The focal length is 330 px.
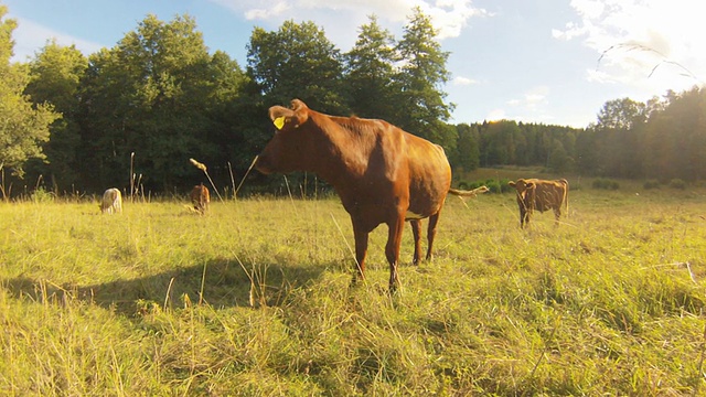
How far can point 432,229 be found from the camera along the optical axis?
18.6 feet

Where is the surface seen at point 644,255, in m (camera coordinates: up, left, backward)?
(-0.75, -3.84, -4.41)

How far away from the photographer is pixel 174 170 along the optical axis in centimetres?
2506

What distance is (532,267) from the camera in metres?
4.04

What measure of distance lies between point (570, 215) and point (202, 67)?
28.2m

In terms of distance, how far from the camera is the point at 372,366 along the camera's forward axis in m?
2.29

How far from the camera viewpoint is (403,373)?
213 centimetres

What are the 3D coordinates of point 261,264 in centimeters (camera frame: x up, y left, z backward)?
(-88, 122, -448)

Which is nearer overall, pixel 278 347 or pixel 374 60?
pixel 278 347

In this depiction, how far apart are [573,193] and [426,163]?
79.8ft

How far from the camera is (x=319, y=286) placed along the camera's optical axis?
3395 millimetres

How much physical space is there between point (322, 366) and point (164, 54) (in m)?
30.7

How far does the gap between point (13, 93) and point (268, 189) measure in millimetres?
14813

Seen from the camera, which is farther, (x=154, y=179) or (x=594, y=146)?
(x=594, y=146)

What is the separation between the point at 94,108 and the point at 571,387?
37549mm

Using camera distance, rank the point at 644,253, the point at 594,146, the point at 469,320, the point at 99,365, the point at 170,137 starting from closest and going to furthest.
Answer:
1. the point at 99,365
2. the point at 469,320
3. the point at 644,253
4. the point at 170,137
5. the point at 594,146

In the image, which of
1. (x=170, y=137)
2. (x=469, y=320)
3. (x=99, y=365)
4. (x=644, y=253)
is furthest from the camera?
(x=170, y=137)

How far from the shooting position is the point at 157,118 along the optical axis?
25.6m

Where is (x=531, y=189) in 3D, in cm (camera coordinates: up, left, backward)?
(30, -561, -1054)

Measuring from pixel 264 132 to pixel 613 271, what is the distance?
24.3 m

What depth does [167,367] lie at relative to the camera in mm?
2225

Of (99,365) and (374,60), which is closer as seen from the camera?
(99,365)

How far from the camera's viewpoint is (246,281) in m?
4.13
